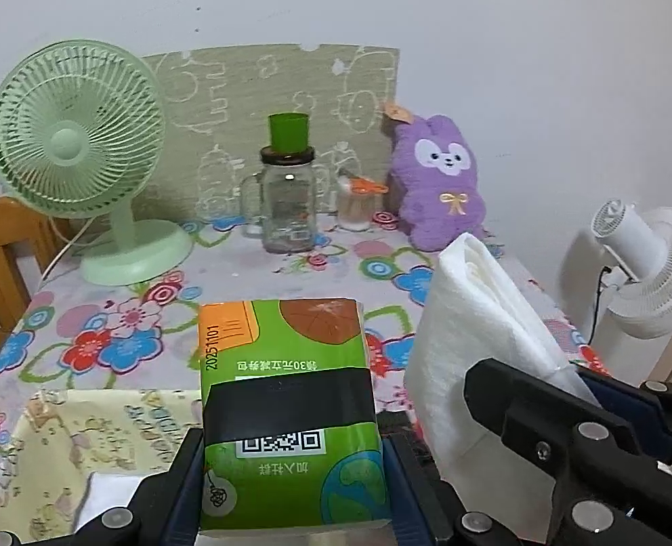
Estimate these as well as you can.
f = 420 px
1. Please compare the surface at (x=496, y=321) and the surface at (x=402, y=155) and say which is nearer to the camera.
the surface at (x=496, y=321)
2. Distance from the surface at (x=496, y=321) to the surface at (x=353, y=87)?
59.1 cm
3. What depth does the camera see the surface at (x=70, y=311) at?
45.0 cm
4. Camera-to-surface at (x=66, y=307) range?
45.8 cm
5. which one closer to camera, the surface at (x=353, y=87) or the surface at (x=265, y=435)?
the surface at (x=265, y=435)
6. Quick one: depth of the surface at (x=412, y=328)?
45.0 cm
